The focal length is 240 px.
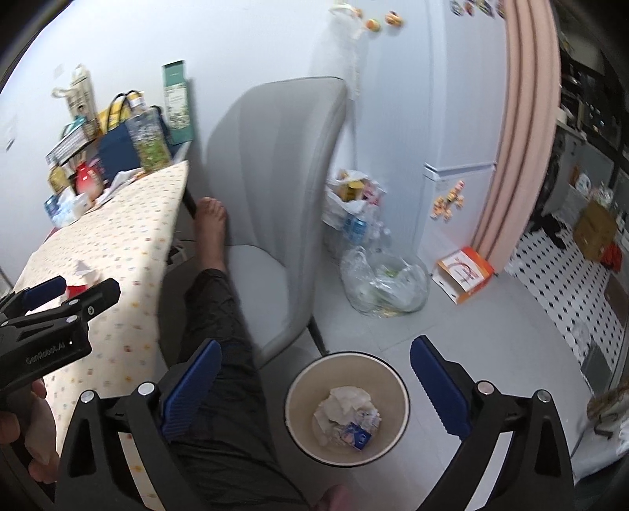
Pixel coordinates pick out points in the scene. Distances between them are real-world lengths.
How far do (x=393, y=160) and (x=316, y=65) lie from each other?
54.8 cm

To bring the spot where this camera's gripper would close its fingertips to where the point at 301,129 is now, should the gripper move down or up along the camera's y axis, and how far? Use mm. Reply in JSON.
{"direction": "up", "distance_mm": 286}

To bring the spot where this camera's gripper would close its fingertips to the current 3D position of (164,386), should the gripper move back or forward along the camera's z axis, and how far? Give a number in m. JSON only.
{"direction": "back", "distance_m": 0.062}

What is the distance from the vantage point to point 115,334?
17.9 centimetres

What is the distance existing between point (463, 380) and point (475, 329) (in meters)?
1.087

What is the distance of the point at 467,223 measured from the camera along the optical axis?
0.965m

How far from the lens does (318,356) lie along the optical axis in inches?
35.87

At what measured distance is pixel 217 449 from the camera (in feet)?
0.687

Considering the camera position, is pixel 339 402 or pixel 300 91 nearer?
pixel 300 91

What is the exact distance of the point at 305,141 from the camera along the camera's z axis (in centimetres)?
34.1

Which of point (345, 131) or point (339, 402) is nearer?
point (339, 402)

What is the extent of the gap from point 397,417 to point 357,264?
0.608m

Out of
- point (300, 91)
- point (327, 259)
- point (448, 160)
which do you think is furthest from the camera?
point (327, 259)

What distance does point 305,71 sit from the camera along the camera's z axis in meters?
0.791

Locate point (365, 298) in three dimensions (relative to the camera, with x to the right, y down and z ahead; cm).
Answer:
(21.0, 11.8, 96.2)

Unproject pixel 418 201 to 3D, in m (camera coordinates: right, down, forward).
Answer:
(0.400, -0.259, 0.838)

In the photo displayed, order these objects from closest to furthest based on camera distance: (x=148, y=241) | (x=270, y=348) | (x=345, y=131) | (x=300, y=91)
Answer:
1. (x=148, y=241)
2. (x=300, y=91)
3. (x=270, y=348)
4. (x=345, y=131)

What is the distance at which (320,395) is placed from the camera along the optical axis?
1.914ft

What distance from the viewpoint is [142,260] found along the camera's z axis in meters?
0.262

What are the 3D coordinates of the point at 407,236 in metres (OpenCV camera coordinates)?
(0.406, -0.145, 0.985)

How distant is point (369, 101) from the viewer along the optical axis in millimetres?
812

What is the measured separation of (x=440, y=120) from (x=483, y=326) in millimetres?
884

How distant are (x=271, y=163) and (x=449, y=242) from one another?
2.896 feet

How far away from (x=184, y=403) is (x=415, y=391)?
910 mm

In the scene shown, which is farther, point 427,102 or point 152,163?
point 427,102

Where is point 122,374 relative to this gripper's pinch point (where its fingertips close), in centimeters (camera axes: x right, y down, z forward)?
(-18.2, 6.2, 2.8)

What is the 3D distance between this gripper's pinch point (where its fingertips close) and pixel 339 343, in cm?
86.2
